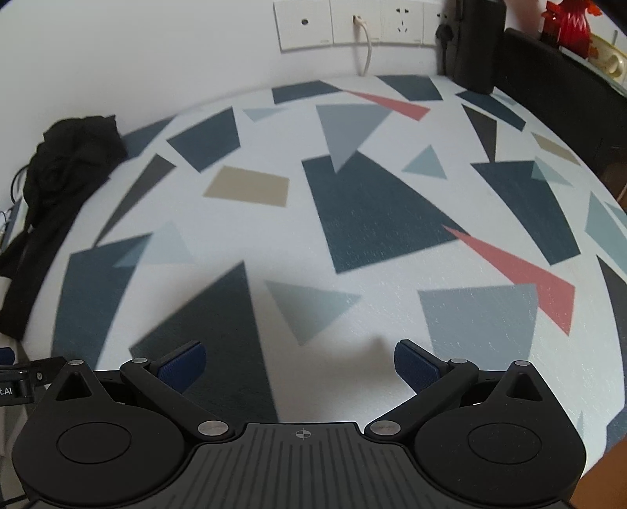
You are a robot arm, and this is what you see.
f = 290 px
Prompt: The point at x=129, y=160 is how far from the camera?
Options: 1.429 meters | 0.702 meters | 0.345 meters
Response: 0.345 meters

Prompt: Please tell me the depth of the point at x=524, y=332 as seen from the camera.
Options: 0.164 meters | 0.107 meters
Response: 0.164 meters

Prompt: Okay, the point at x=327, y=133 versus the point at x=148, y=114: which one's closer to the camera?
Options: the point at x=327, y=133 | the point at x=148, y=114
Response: the point at x=327, y=133

